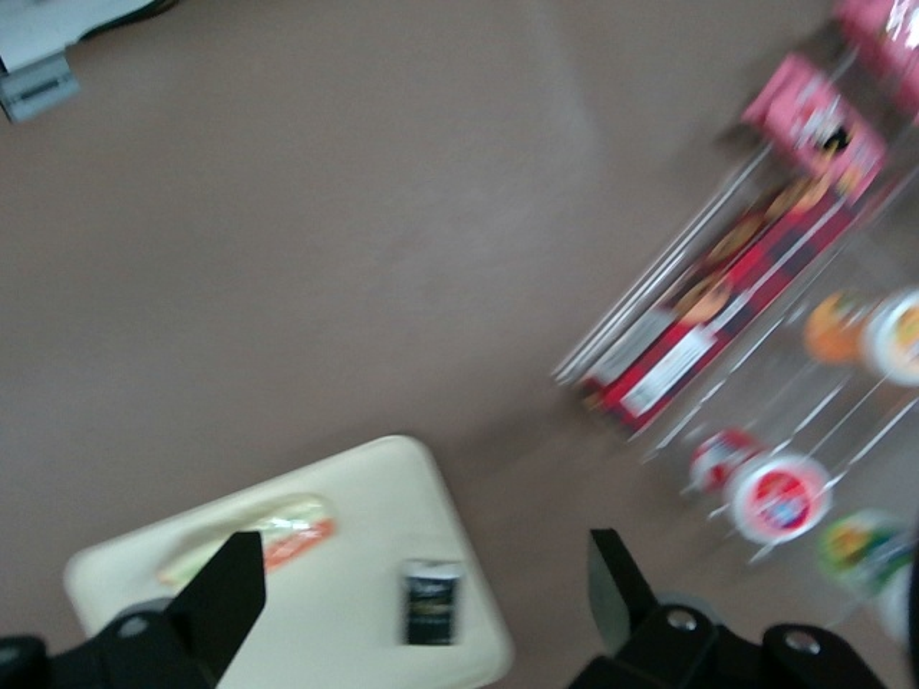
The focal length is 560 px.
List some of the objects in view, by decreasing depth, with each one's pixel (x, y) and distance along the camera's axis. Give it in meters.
white plastic tray: [330, 617], 0.543 m
black small box: [431, 587], 0.516 m
gray metal bracket: [42, 85], 0.513 m
red cookie box: [687, 292], 0.453 m
pink snack packet: [799, 111], 0.433 m
red cookie box: [735, 296], 0.403 m
red bottle white cap: [771, 498], 0.356 m

